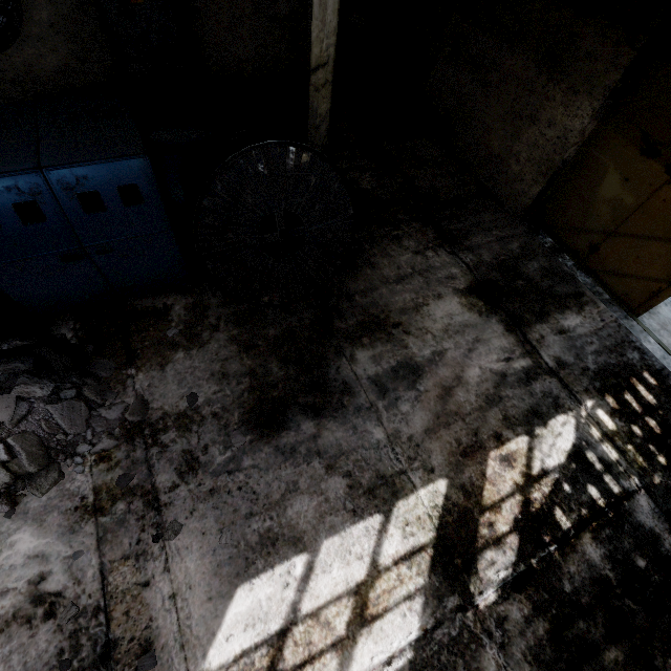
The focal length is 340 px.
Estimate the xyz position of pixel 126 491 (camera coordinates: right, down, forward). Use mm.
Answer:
(-2305, 1716, 3697)

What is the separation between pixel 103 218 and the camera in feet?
13.1

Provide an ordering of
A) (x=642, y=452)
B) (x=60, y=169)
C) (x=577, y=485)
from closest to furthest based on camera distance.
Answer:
(x=60, y=169)
(x=577, y=485)
(x=642, y=452)

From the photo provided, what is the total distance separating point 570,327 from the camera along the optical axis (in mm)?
5574

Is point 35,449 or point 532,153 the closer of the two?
point 35,449

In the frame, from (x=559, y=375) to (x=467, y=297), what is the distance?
5.95ft

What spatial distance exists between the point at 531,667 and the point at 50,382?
593 centimetres

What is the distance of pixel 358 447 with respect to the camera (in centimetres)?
420

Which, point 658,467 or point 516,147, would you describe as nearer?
point 658,467

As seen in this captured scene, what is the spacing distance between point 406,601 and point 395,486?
3.54 ft

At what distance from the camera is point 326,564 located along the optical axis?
3.54 metres

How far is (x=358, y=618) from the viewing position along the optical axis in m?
3.34

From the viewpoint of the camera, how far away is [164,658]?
3051mm

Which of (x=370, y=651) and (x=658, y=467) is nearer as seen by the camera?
(x=370, y=651)

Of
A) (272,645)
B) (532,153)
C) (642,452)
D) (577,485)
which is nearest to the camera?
(272,645)

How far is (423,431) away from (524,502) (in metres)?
1.42

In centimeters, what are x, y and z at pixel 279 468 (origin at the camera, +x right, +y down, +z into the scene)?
(-67, 158, 398)

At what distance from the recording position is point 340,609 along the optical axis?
3.36 m

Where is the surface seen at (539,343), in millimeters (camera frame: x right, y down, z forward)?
(3246, 125, 5340)

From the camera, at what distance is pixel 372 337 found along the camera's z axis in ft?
16.6

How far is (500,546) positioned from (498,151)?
7047mm

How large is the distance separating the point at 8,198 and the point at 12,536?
3.48 meters

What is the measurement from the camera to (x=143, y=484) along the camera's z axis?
12.3 feet
